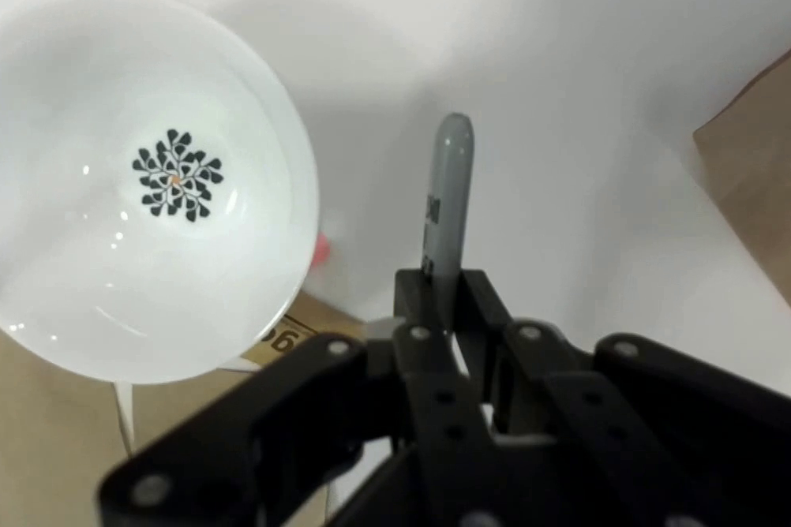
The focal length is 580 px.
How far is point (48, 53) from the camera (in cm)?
21.7
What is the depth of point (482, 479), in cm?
7.7
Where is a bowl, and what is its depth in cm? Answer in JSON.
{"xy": [85, 274], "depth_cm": 25.7}
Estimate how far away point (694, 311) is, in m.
0.278
